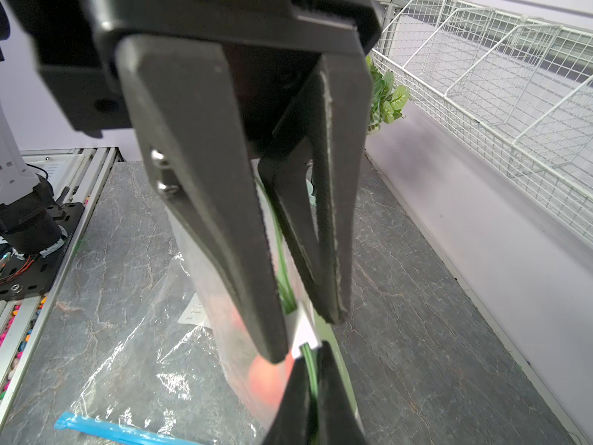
The spot at (319, 98) sits 0.07m from the camera.
The spot at (322, 68) sits 0.07m from the camera.
The spot at (433, 340) sits 0.41m from the camera.
The spot at (75, 272) sits 0.45m from the camera.
